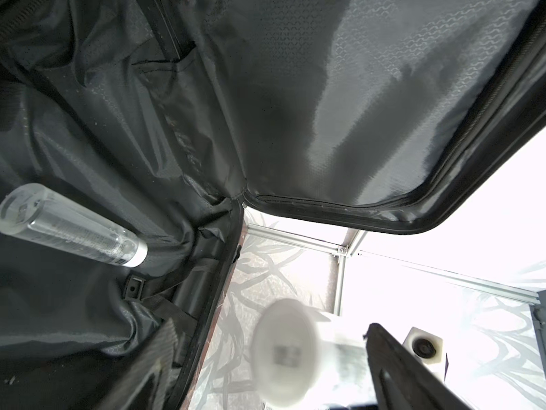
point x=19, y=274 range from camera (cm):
18.0
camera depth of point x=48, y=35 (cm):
14.0
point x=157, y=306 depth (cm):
32.9
